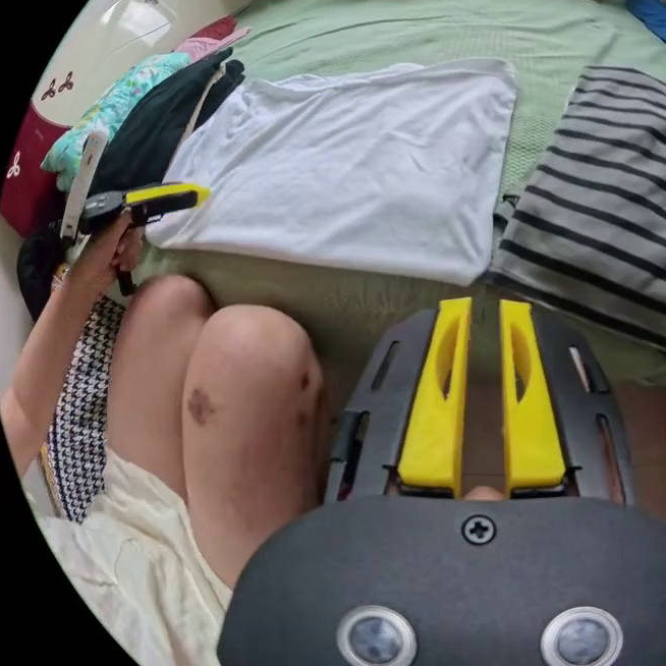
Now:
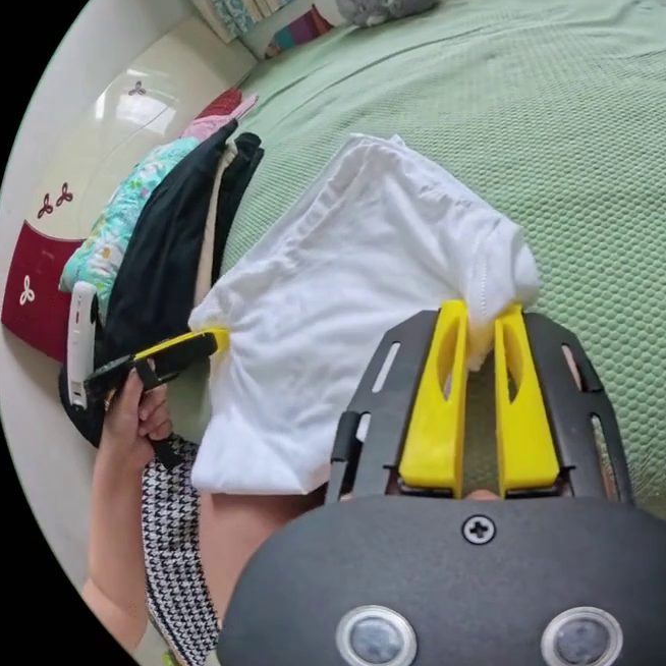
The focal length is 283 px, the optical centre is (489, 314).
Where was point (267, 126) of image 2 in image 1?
[251, 58]
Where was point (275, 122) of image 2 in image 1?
[258, 56]
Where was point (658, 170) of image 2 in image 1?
[489, 126]
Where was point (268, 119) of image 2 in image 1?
[253, 52]
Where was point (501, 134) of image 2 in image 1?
[400, 94]
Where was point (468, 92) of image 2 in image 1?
[398, 64]
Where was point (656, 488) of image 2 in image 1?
[421, 307]
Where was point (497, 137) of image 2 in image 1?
[396, 95]
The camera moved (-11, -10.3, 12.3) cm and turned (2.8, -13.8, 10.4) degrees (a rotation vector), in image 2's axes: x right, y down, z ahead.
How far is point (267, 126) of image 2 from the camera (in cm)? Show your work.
In image 1: (251, 58)
Lens distortion: too large to triangulate
Depth ≈ 42.9 cm
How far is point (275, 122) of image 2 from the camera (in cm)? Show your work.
In image 1: (258, 56)
Lens distortion: too large to triangulate
Depth ≈ 41.9 cm
